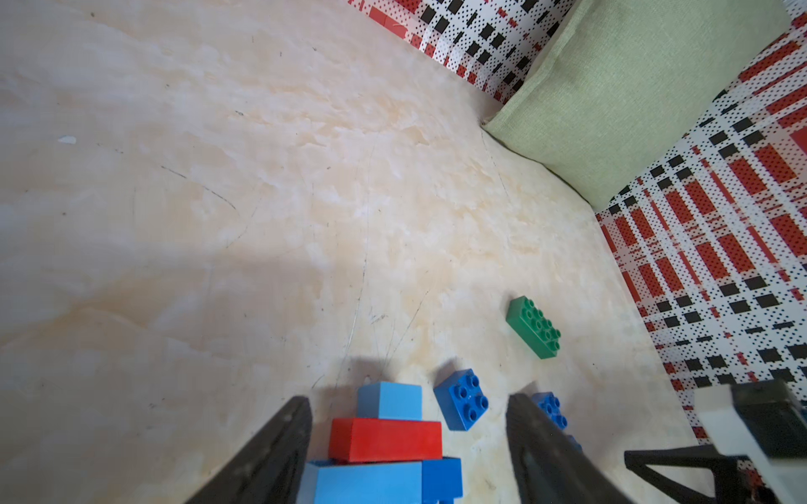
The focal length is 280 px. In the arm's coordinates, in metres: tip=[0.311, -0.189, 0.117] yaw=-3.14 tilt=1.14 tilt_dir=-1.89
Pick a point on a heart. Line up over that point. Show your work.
Heart: pixel (384, 438)
Going straight down, the gripper lands at: (306, 424)
Gap right in the image ≈ 0.036 m
Gap up in the image ≈ -0.006 m
Image right, in the arm's axes = (cos(yaw), sin(yaw)) = (cos(-3.14), sin(-3.14)) = (-1.000, -0.002)
Image up, in the arm's axes = (-sin(yaw), cos(yaw)) = (0.002, -1.000)
Move = gap right · image right + gap up · image up = 0.036 · (-1.000, -0.002) + (-0.006) · (0.002, -1.000) = (-0.036, 0.006) m
Goal = tip + move = (0.311, -0.189) + (-0.036, 0.006) = (0.275, -0.183) m
Length of the move = √((-0.036)² + 0.006²) = 0.036 m
Lined up to begin with (within 0.02 m)? 0.036 ≥ 0.02, so no
